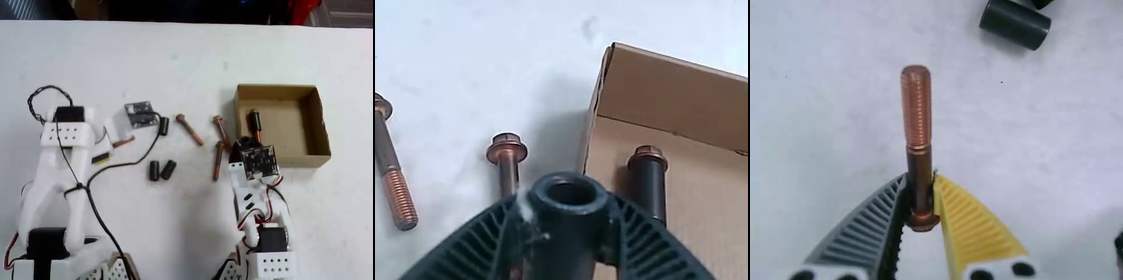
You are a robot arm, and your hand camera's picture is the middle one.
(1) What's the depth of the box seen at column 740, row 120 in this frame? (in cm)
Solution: about 32.3cm
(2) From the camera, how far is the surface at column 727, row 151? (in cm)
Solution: about 34.5cm
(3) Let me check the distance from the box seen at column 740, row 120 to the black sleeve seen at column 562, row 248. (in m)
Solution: about 0.239m
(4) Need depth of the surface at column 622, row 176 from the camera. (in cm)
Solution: about 31.1cm
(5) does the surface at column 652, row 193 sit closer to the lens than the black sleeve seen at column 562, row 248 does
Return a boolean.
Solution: false
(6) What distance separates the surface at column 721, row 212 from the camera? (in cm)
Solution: about 30.8cm
